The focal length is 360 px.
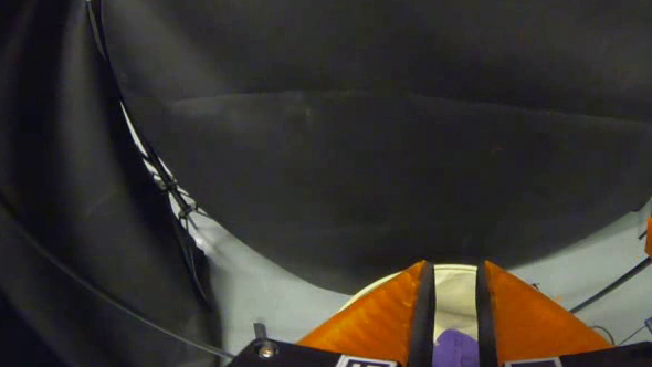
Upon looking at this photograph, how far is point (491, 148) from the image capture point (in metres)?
0.589

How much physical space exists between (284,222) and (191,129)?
335mm

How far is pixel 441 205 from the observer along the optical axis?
0.743 metres

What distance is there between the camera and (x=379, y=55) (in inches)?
18.92

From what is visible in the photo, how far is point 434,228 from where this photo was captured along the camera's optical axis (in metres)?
0.821

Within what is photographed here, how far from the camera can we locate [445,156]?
0.621m

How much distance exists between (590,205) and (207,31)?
92.9 cm

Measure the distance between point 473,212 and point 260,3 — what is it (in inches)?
25.61

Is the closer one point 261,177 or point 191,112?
point 191,112

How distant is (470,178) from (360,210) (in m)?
0.253

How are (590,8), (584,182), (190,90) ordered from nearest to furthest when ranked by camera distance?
(590,8) → (190,90) → (584,182)

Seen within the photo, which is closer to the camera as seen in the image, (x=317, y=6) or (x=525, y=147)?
(x=317, y=6)

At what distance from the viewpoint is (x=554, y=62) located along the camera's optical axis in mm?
421

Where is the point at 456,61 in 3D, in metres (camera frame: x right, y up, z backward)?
(0.187, 0.203, -0.461)

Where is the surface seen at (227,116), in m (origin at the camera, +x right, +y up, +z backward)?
(-0.180, 0.120, -0.602)

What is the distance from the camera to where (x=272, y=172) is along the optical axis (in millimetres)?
708

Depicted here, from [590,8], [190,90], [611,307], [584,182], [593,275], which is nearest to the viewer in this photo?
[590,8]

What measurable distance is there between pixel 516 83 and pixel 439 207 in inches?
14.66

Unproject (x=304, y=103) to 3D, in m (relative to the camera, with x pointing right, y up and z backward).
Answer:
(-0.039, 0.144, -0.568)

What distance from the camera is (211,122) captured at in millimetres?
614

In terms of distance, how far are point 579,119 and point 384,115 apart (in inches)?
14.09

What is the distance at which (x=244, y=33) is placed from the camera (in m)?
0.482

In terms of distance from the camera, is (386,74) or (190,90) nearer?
(386,74)
